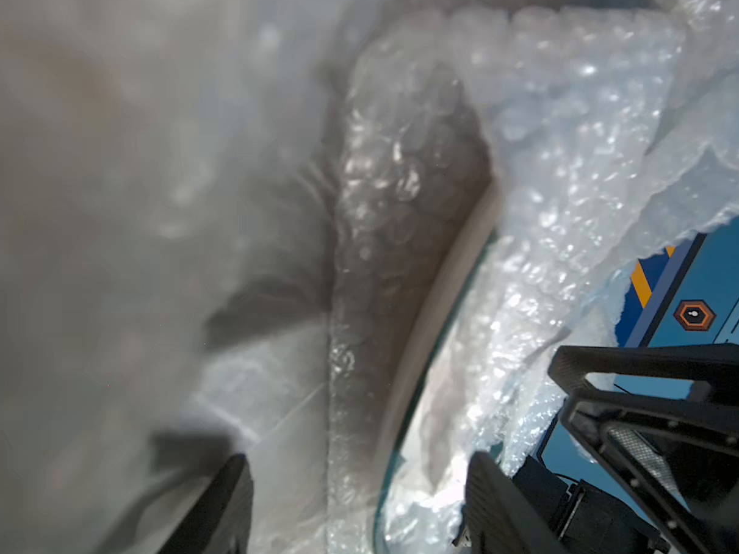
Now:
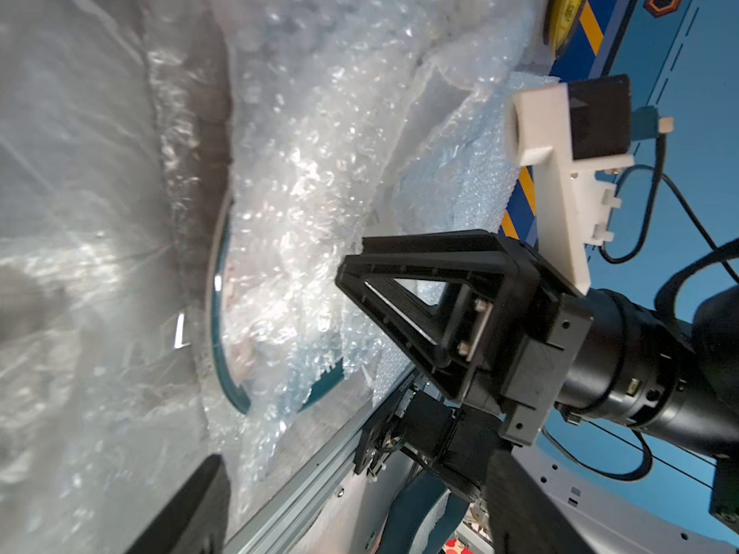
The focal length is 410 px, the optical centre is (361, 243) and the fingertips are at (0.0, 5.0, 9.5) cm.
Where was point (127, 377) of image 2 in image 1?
[261, 532]
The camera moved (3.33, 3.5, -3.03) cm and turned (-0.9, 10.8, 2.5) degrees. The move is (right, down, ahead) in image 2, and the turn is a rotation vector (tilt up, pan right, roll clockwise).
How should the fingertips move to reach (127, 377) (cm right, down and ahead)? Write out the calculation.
Same point in image 1: (261, 532)
Lens distortion: small
Corrected for the turn = (261, 532) rotated by (0.9, -10.8, -2.5) degrees = (190, 546)
Parallax in y = 546 - 377 = 169 px
Pixels from centre = 546 - 243 = 303 px
Depth = (focal length * move down - pixels from centre * move ahead) / parallax = (410 * 3.5 - 303 * (-3.03)) / 169 = (1435 - (-918.09)) / 169 = 2353.09 / 169 = 13.9 cm
Right of the camera ~ -7.9 cm
Down from the camera ~ 4.3 cm
Offset = (right, down, depth) - fingertips = (-7.9, 4.3, 13.9) - (0.0, 5.0, 9.5) = (-7.9, -0.7, 4.4) cm
Between the fingers? no
